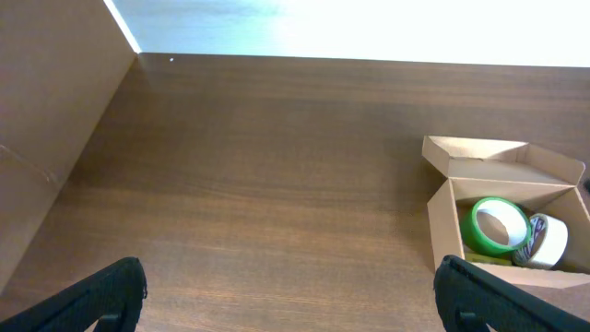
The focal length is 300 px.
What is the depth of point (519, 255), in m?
0.471
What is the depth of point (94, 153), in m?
0.656
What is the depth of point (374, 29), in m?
0.705
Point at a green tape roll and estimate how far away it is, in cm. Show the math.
Position in the image: (494, 207)
Endpoints: (476, 252), (515, 205)
Apparent size = √((515 − 476)² + (252 − 205)²) = 61 px
Physical size ≈ 10.3 cm
Depth = focal length × physical size / apparent size = 300 × 10.3 / 61 = 50.7 cm
